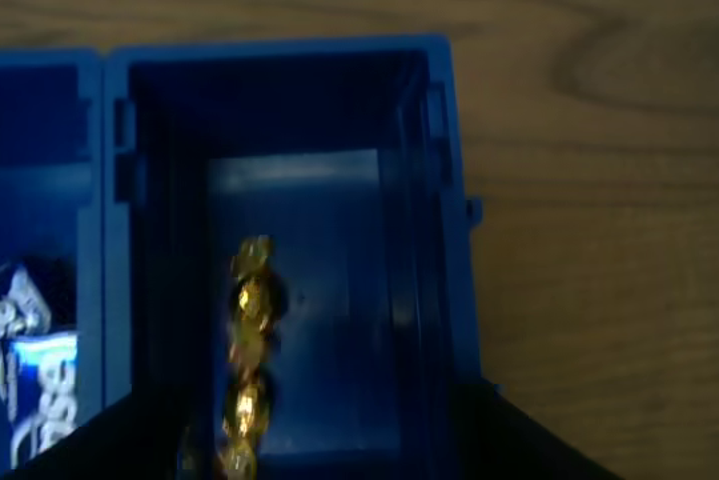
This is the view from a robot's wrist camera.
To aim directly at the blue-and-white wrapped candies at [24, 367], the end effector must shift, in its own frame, down.
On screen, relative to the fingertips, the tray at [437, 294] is higher.
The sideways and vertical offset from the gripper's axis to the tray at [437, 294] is 3 centimeters right and 0 centimeters up.
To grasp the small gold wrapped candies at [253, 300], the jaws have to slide left.
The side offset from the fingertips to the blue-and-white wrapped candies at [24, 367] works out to 11 centimeters left.
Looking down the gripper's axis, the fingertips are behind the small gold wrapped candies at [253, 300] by 7 centimeters.
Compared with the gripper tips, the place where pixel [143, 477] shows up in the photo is lower.
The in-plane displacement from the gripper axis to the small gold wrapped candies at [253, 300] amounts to 3 centimeters left and 3 centimeters down.
